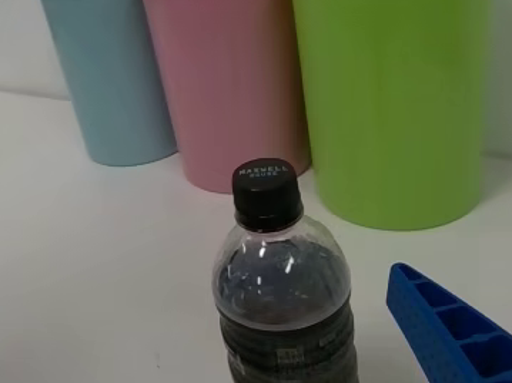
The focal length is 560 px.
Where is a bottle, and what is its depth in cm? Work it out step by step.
Position in the image: (285, 326)
Edges: (221, 335), (351, 309)
Size in the image = sqrt((351 - 221)^2 + (335 - 309)^2) = 133 px
Physical size ≈ 6.6 cm
Distance from the camera = focal length * physical size / size in the image = 560 * 6.6 / 133 = 27.8 cm
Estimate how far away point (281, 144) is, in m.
0.57
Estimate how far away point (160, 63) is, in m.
0.58
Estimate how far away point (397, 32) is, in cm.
40.9
